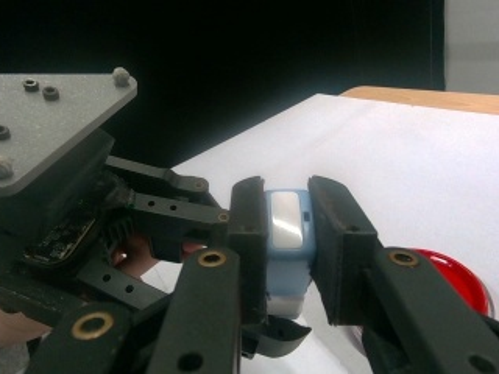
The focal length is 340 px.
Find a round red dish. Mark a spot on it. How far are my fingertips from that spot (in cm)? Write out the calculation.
Where the fingertips would meet: at (283, 206), depth ≈ 11.2 cm
Round red dish: at (460, 276), depth ≈ 20.2 cm
Forward = object depth - fingertip depth = 20.2 - 11.2 = 9.0 cm
Right of the fingertips ≈ 11.3 cm
Down from the fingertips ≈ 4.8 cm
Total distance = √(forward² + right² + down²) = √(9.0² + 11.3² + 4.8²) = 15.2 cm
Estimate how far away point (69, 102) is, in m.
0.106
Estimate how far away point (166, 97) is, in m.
0.776
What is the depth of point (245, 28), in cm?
86.3
